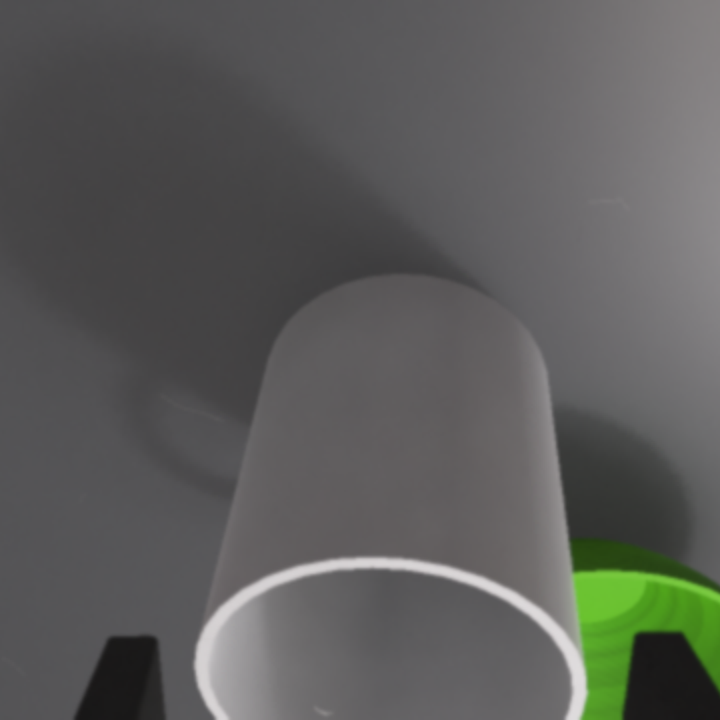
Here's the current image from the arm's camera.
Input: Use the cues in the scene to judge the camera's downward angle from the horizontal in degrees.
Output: 53°.
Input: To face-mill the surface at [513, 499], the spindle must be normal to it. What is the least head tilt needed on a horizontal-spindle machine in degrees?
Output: 0°.
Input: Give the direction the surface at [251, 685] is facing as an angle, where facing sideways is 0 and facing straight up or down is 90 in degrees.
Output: 0°.
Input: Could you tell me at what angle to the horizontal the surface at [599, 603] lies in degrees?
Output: 0°.
